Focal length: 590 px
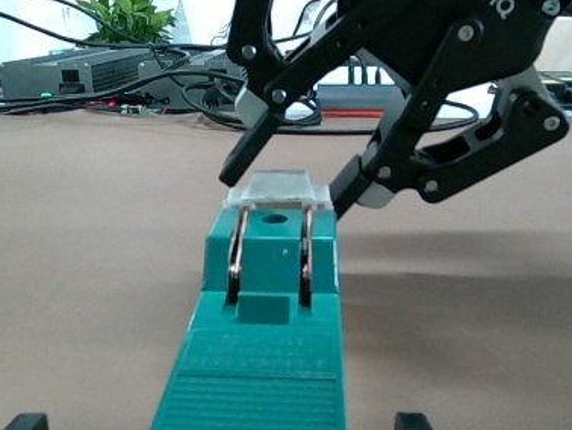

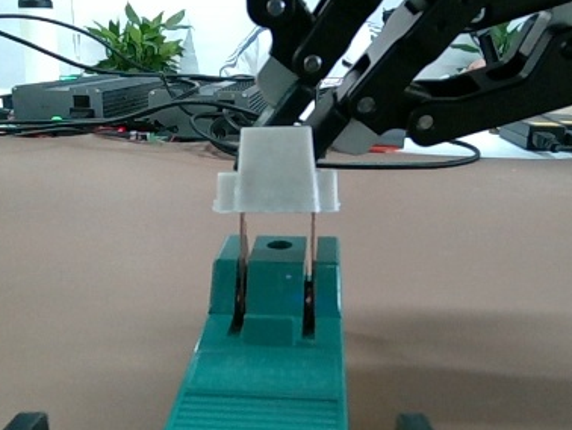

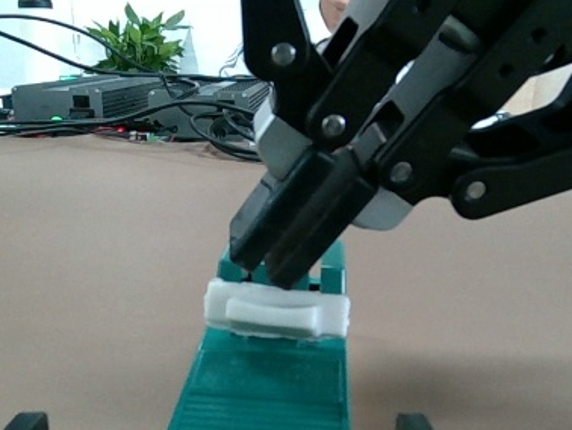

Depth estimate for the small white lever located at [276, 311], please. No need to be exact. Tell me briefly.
Close to 6 inches.
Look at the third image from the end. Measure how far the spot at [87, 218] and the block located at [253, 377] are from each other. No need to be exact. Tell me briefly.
Roughly 9 inches.
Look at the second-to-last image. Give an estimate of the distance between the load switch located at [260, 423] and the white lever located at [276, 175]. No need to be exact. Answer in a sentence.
It comes to 3 inches.
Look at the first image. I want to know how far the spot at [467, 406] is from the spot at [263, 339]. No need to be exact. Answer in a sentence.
They're about 3 inches apart.
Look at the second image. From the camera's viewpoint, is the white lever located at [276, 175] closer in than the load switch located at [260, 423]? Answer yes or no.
no
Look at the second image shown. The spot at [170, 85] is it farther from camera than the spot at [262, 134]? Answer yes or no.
yes
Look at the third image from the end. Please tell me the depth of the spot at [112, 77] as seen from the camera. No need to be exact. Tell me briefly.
28 inches or so.
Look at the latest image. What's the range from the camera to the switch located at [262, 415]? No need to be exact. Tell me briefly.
Roughly 6 inches from the viewpoint.
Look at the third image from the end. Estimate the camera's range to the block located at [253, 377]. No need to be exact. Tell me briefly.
Depth: 6 inches.
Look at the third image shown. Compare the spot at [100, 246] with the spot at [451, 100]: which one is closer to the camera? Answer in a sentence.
Pretty sure it's the spot at [451, 100].
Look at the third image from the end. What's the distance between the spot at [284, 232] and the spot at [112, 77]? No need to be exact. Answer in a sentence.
My estimate is 24 inches.
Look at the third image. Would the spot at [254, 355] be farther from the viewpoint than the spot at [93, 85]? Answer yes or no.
no
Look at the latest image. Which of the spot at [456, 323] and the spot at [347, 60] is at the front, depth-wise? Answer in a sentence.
The spot at [347, 60] is in front.
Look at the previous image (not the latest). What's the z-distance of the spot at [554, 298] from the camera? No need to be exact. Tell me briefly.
Somewhere near 11 inches.
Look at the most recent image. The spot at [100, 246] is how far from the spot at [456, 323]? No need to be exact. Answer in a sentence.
I'd say 8 inches.
